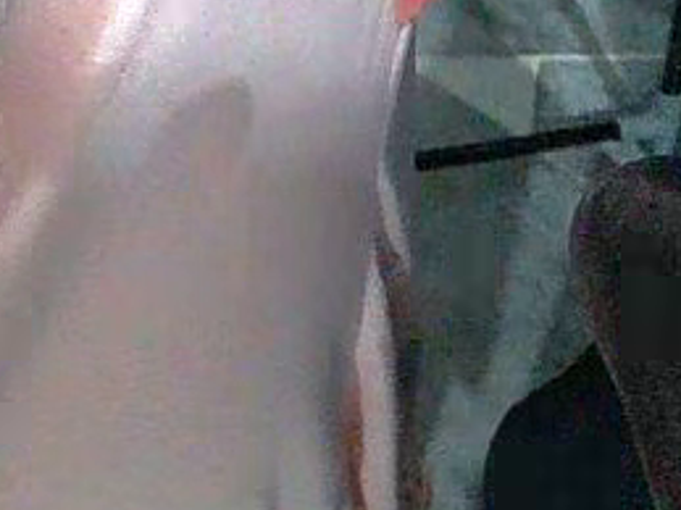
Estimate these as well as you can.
> Which is the far one, the spot at pixel 511,240 or the spot at pixel 130,24?
(1) the spot at pixel 511,240 (2) the spot at pixel 130,24
1
> Estimate the distance from the camera to the spot at pixel 648,182.
(1) 17.5 cm (2) 9.4 cm
2
> Q: distance between the spot at pixel 130,24 and the spot at pixel 487,1?
(1) 98.4 cm (2) 58.4 cm
1
> please estimate depth for the spot at pixel 571,17
(1) 38.7 cm (2) 109.7 cm (3) 184.7 cm (4) 65.2 cm
2
> How far off is the spot at pixel 487,1 from whoever took this picture?
(1) 109.9 cm (2) 222.3 cm
1
> Along the viewing direction, how far away is the spot at pixel 477,143?
(1) 154.7 cm (2) 100.8 cm
2
